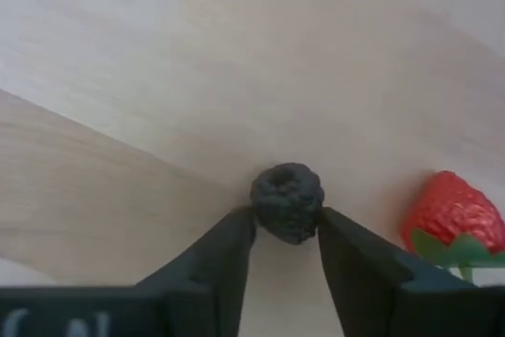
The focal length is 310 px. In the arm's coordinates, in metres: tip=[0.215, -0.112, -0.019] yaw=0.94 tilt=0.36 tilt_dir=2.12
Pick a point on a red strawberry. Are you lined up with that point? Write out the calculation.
Red strawberry: pixel (455, 217)
Going straight down, the gripper lands at: (289, 220)
Gap right in the picture ≈ 0.048 m
Gap up in the picture ≈ 0.004 m
Picture right, in the arm's axes = (cos(yaw), sin(yaw)) = (cos(0.94), sin(0.94)) = (0.590, 0.808)
Picture up, in the arm's axes = (-sin(yaw), cos(yaw)) = (-0.808, 0.590)
Move = gap right × picture right + gap up × picture up = 0.048 × (0.590, 0.808) + 0.004 × (-0.808, 0.590) = (0.025, 0.041) m
New position = tip + move = (0.215, -0.112) + (0.025, 0.041) = (0.240, -0.071) m
Distance to move = √(0.025² + 0.041²) = 0.048 m
Lined up (within 0.02 m)? 0.048 ≥ 0.02, so no
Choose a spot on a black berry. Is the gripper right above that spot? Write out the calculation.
Black berry: pixel (287, 201)
Going straight down, the gripper lands at: (289, 220)
Gap right in the picture ≈ -0.004 m
Gap up in the picture ≈ 0.009 m
Picture right, in the arm's axes = (cos(yaw), sin(yaw)) = (cos(0.94), sin(0.94)) = (0.590, 0.808)
Picture up, in the arm's axes = (-sin(yaw), cos(yaw)) = (-0.808, 0.590)
Move = gap right × picture right + gap up × picture up = -0.004 × (0.590, 0.808) + 0.009 × (-0.808, 0.590) = (-0.010, 0.002) m
New position = tip + move = (0.215, -0.112) + (-0.010, 0.002) = (0.205, -0.110) m
Distance to move = √((-0.010)² + 0.002²) = 0.010 m
Lined up (within 0.02 m)? 0.010 < 0.02, so yes
